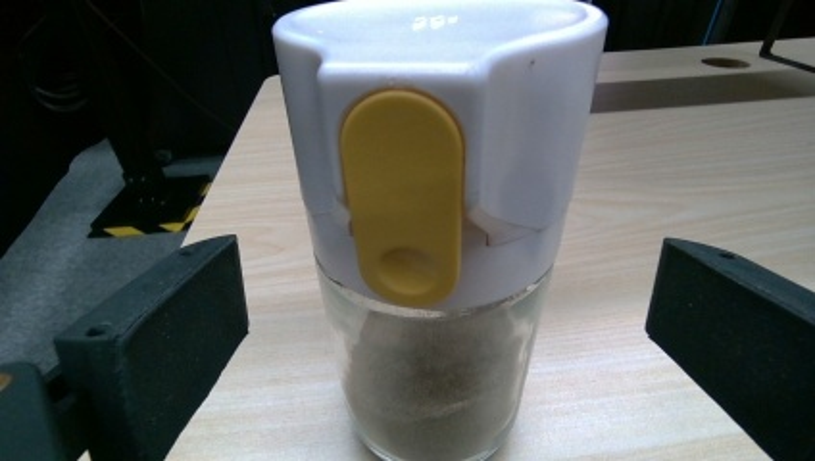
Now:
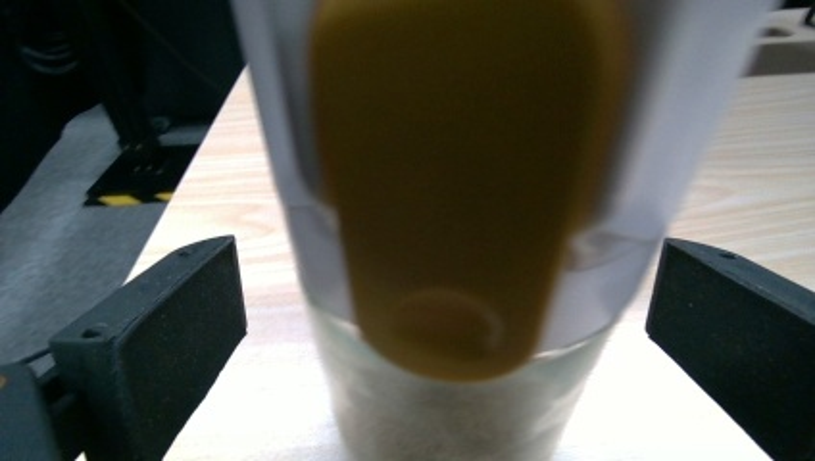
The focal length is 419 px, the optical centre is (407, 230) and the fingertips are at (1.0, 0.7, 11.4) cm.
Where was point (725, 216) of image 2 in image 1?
[681, 227]
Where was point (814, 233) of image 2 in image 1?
[760, 239]
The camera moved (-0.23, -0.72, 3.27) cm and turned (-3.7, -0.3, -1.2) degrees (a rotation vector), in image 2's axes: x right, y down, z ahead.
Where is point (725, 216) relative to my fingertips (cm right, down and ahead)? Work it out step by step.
In image 1: (681, 227)
Lens distortion: small
Corrected for the turn = (681, 227) rotated by (3.7, 0.3, 1.2) degrees = (685, 206)
Shift in x = 685 - 725 = -40 px
Pixels from centre = 685 - 407 = 278 px
Depth = (focal length · move right - pixels from centre · move ahead) / shift = (419 · (-0.23) - 278 · 3.27) / (-40) = (-96.37 - 909.06) / (-40) = -1005.43 / (-40) = 25.1 cm
Right of the camera ≈ 19.2 cm
Down from the camera ≈ -0.9 cm
Offset = (right, down, depth) - fingertips = (19.2, -0.9, 25.1) - (1.0, 0.7, 11.4) = (18.2, -1.6, 13.7) cm
Between the fingers? no
